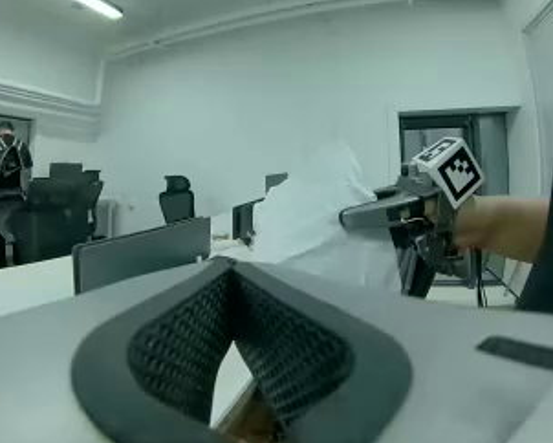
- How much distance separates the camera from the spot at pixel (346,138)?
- Approximately 2.63 m.
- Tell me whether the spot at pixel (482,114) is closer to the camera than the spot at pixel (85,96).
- Yes.
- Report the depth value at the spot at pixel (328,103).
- Approximately 2.61 m.
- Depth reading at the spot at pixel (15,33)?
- Approximately 1.96 m.
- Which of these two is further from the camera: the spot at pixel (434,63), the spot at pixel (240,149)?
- The spot at pixel (240,149).
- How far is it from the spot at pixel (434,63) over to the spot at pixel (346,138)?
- Approximately 1.15 m.
